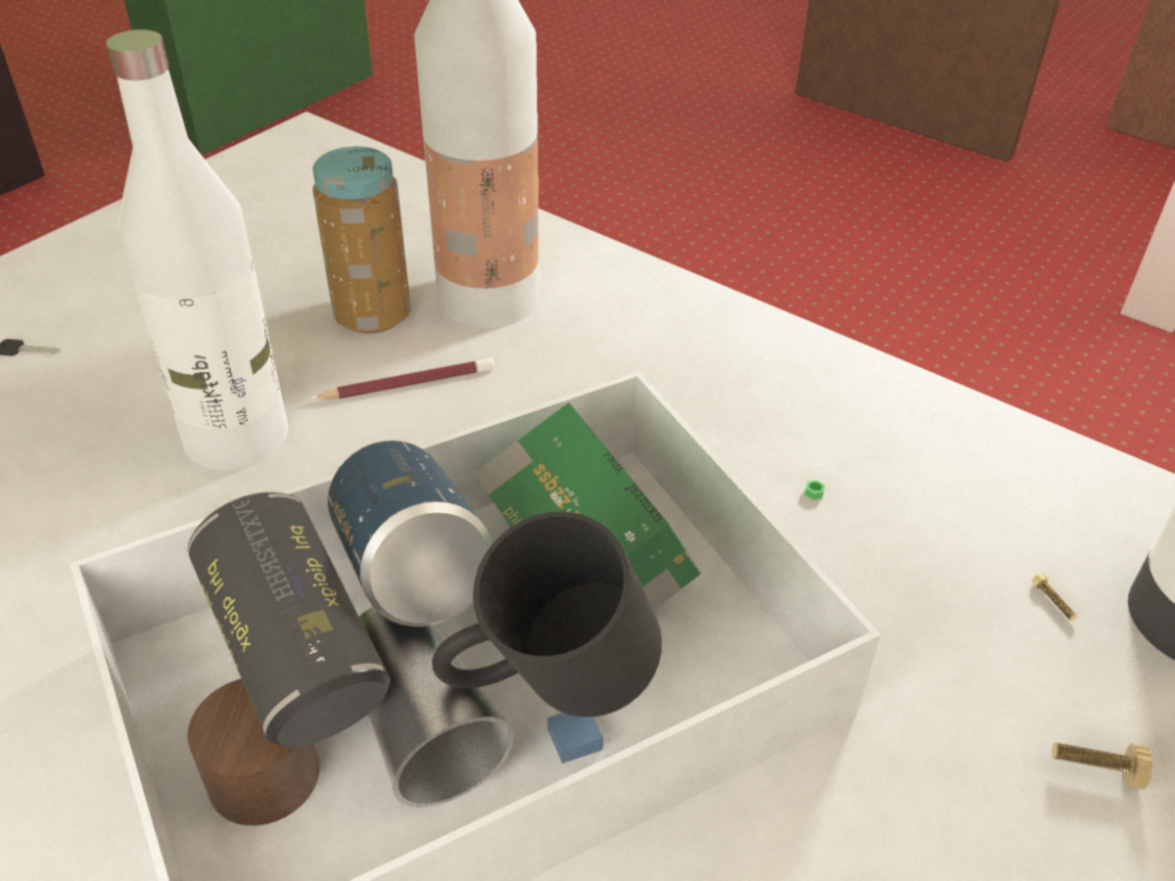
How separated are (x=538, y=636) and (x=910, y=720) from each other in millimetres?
228

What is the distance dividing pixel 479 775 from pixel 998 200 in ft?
6.85

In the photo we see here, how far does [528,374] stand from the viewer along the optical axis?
2.959 feet

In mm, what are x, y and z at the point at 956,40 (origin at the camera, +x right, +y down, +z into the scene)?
(786, -853, 2409)

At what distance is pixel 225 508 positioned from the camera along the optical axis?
592 millimetres

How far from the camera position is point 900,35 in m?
2.48

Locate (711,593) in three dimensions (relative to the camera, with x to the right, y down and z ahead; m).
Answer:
(0.080, 0.099, 0.733)

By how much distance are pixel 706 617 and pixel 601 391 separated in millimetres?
170

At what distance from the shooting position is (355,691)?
562 millimetres

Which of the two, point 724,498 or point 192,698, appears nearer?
point 192,698

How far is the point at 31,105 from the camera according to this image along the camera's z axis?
2.61m

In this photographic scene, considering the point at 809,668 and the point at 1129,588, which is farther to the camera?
the point at 1129,588

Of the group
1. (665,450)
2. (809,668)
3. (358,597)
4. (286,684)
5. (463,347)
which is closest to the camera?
(286,684)

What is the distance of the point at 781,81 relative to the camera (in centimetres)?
277.2

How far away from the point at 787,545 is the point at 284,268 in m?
0.56

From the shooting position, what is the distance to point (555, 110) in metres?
2.64

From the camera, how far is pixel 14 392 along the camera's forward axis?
87.5cm
